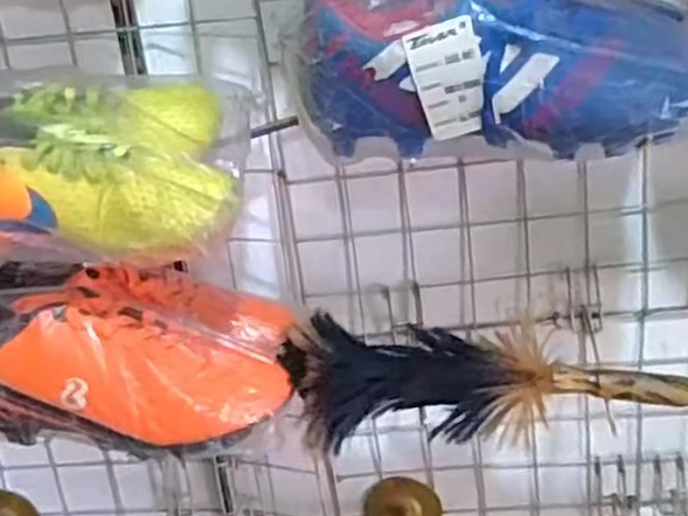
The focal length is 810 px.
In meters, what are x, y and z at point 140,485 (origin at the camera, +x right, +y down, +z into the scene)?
(-0.206, 0.230, 0.815)

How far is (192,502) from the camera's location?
0.816 meters

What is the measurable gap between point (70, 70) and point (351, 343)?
1.057 ft

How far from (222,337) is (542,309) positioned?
30.2cm

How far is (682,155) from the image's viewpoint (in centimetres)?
66.3

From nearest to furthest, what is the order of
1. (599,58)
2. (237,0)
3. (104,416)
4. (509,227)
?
1. (599,58)
2. (104,416)
3. (237,0)
4. (509,227)

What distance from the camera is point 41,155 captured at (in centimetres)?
49.7

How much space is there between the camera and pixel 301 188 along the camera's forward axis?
690mm

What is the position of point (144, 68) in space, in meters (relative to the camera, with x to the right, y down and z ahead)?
(-0.163, -0.155, 0.653)

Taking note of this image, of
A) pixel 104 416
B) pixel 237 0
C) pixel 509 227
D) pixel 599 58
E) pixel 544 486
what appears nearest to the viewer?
pixel 599 58

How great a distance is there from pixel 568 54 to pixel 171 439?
351mm

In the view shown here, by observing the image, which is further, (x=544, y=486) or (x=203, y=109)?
(x=544, y=486)

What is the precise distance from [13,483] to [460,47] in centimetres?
64.5

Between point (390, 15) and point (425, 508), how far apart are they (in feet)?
1.667

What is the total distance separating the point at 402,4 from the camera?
502 millimetres

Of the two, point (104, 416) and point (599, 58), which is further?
point (104, 416)

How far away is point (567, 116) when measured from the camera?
1.527 ft

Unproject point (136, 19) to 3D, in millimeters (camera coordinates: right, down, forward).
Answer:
(-166, -191, 639)

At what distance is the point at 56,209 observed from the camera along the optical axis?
0.503 meters

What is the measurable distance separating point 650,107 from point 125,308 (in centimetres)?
36.8

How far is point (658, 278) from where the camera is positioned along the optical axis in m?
0.707

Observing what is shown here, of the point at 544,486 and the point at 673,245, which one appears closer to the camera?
the point at 673,245

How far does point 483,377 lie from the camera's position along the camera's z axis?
0.579 metres
